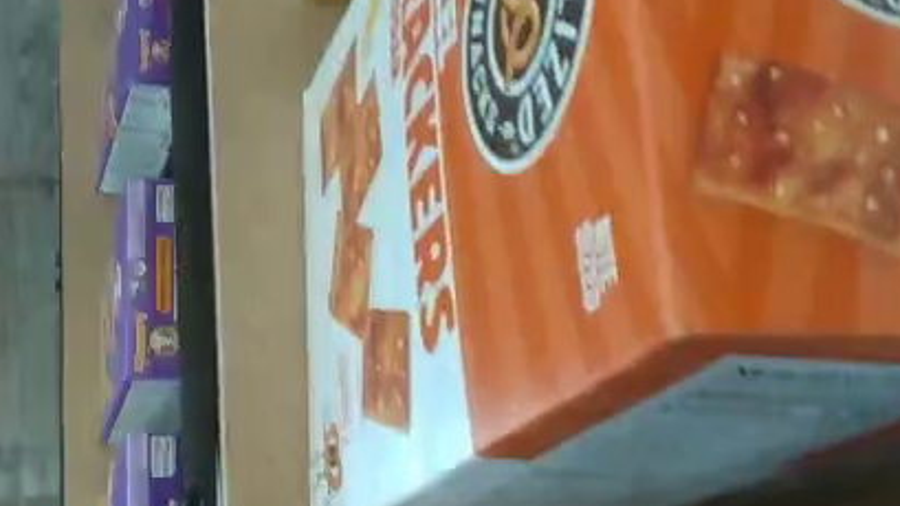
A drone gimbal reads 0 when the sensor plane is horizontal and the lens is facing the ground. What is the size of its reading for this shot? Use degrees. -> 26
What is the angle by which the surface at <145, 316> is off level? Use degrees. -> 9
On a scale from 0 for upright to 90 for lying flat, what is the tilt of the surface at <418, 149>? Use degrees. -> 3
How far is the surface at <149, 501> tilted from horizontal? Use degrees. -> 7
